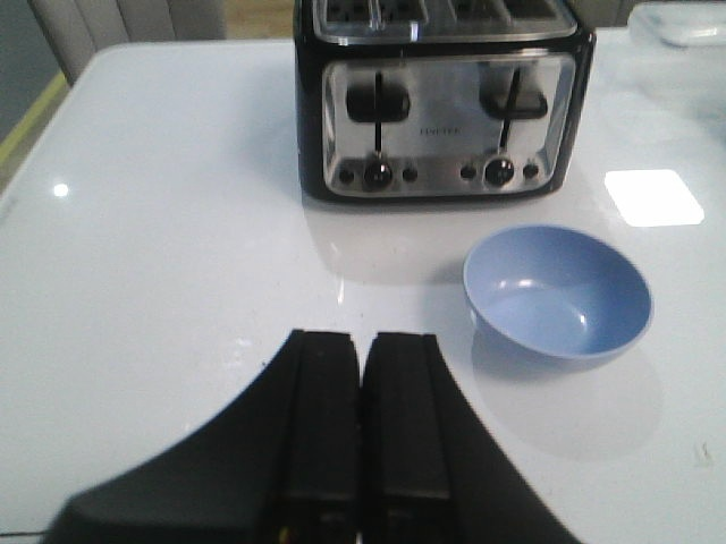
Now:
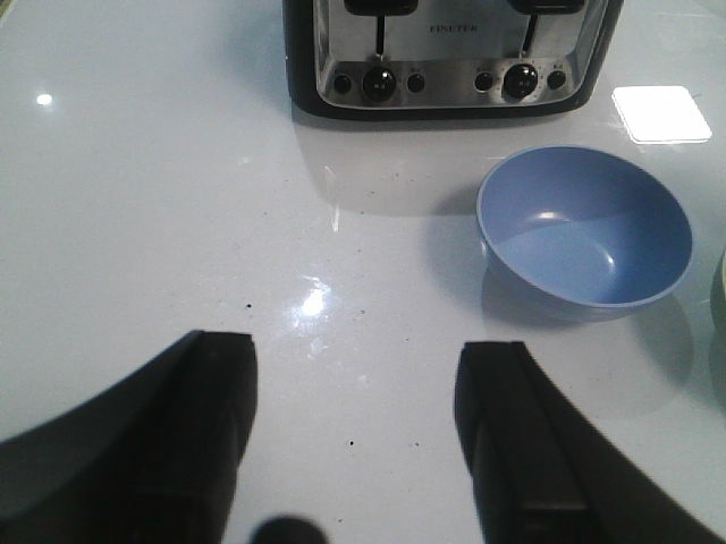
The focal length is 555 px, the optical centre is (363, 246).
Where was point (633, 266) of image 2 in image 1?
[604, 327]
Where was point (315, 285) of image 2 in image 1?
hidden
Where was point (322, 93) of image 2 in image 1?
[329, 184]
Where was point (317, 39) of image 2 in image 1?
[325, 140]
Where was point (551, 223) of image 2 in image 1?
[530, 290]
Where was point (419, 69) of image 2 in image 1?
[412, 164]
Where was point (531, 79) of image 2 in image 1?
[508, 171]
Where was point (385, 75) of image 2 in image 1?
[383, 169]
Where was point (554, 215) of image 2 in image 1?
[532, 283]
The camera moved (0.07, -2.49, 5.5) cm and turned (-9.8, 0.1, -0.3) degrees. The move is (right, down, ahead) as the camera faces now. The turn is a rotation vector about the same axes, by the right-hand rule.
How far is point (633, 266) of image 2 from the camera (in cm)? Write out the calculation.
Match in image 1: (604, 327)
Lens distortion: small
Corrected for the turn = (604, 327) rotated by (9.8, -0.1, 0.3) degrees = (600, 233)
Parallax in x = 600 - 633 = -33 px
Pixels from centre = 600 - 363 = 237 px
Depth = (focal length · move right - pixels from centre · move ahead) / parallax = (555 · 0.07 - 237 · 5.5) / (-33) = (38.85 - 1303.5) / (-33) = -1264.65 / (-33) = 38.3 cm
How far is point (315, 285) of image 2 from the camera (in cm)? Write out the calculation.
Match in image 1: hidden, so can't triangulate
Depth by eye ≈ 39.2 cm
